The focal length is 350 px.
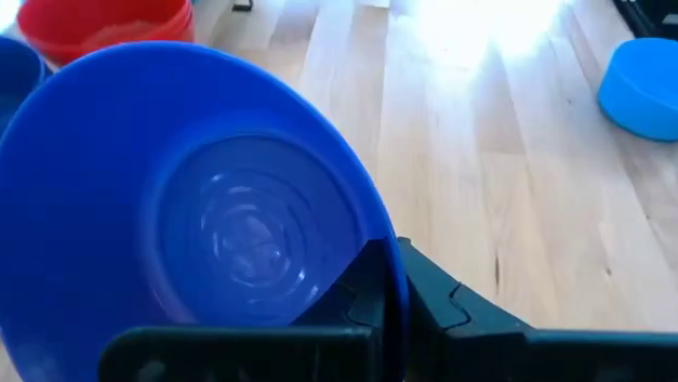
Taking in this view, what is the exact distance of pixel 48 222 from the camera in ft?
0.382

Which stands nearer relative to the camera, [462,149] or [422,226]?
[422,226]

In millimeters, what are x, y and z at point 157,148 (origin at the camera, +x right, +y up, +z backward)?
(-65, 15, -126)

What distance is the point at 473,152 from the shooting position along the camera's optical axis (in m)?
0.354

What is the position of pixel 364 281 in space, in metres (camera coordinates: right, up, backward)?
(0.006, -0.019, -0.074)

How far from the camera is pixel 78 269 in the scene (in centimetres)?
12.3

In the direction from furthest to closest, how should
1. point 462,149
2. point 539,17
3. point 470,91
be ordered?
1. point 539,17
2. point 470,91
3. point 462,149

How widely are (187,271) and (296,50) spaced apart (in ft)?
1.200

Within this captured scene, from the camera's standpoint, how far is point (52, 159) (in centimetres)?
11.1

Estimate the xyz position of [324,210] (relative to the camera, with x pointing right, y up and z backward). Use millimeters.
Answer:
(-5, -7, -126)

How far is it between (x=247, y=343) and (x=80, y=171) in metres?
0.117

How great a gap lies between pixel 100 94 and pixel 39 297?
7.1cm

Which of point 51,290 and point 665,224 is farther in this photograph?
point 665,224

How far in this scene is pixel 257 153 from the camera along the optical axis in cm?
12.7

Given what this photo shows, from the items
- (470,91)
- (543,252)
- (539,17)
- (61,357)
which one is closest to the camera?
(61,357)

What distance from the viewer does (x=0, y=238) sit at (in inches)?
4.29

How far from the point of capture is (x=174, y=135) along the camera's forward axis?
0.409 feet

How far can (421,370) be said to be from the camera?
63 millimetres

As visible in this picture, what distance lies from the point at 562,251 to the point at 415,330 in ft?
0.944

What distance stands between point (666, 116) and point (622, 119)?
3.6 centimetres

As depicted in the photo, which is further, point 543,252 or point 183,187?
point 543,252

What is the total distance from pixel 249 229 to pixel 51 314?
7.1 centimetres

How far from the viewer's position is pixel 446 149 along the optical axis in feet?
1.163
